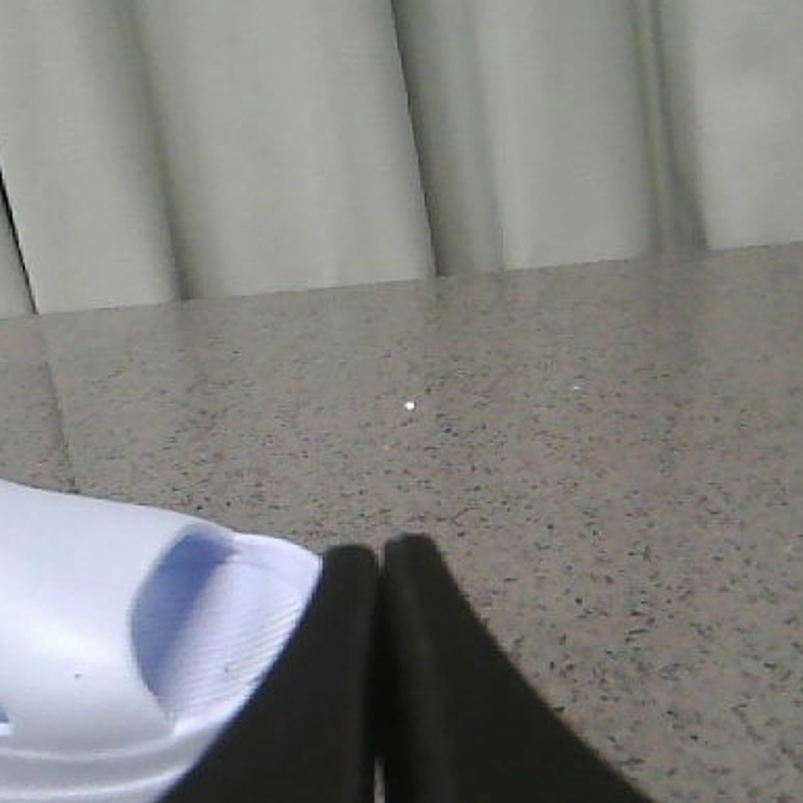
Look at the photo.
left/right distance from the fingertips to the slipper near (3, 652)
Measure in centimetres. Around 8.6 cm to the left.
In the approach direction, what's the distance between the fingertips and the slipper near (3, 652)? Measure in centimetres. It's 9.8 cm.
